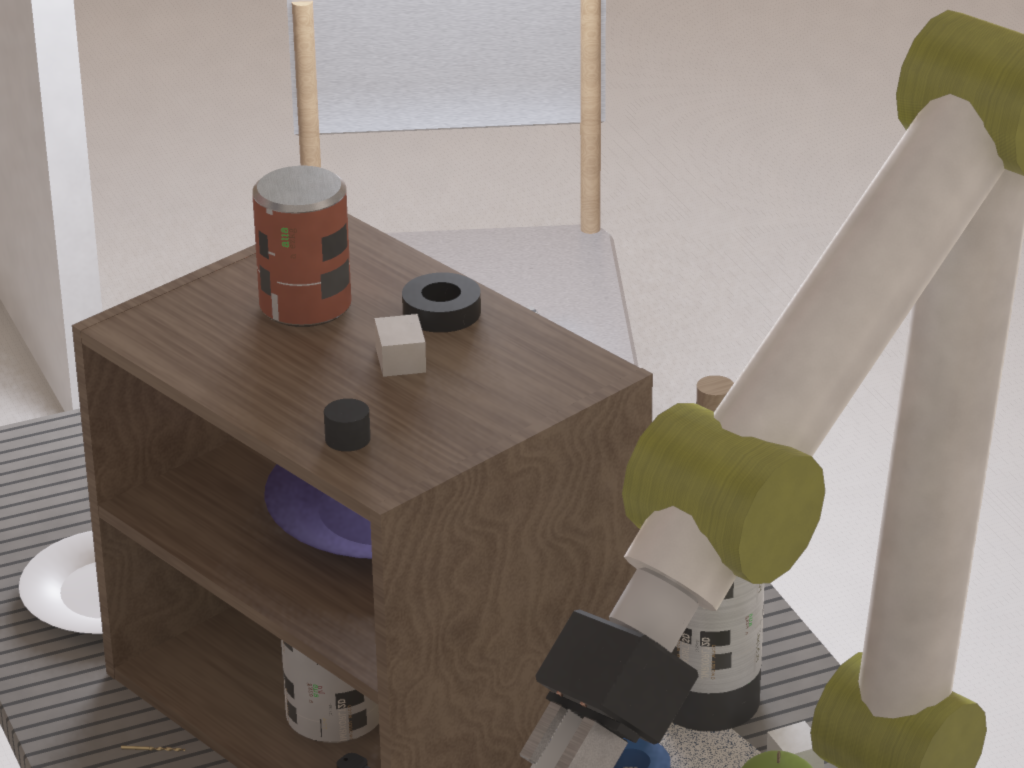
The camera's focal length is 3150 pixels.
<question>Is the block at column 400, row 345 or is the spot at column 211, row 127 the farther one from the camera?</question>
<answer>The spot at column 211, row 127 is the more distant one.</answer>
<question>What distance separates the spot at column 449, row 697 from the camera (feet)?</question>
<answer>Somewhere near 7.9 feet.</answer>
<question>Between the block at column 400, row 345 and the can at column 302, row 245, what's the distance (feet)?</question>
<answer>Straight line: 0.4 feet.</answer>
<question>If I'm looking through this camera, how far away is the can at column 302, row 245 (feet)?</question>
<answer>8.1 feet or so.</answer>
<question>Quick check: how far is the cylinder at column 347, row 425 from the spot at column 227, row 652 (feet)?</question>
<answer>1.4 feet</answer>
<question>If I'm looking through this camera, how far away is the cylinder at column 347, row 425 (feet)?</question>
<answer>Depth: 7.6 feet.</answer>
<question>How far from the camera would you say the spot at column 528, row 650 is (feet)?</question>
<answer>8.1 feet.</answer>
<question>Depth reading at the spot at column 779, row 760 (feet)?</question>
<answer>Roughly 8.1 feet from the viewpoint.</answer>
